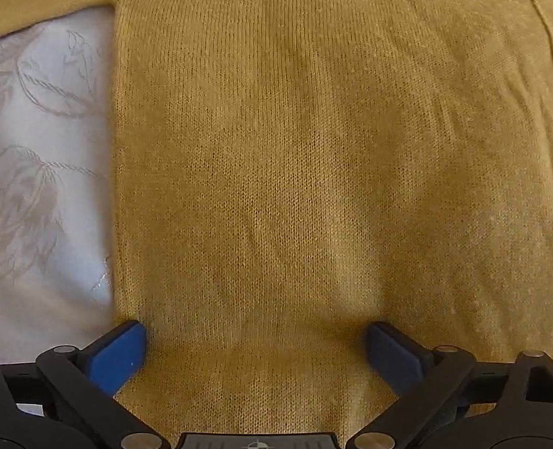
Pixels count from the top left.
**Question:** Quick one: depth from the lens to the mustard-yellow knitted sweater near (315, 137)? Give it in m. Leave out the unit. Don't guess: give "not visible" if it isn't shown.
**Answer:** 0.147

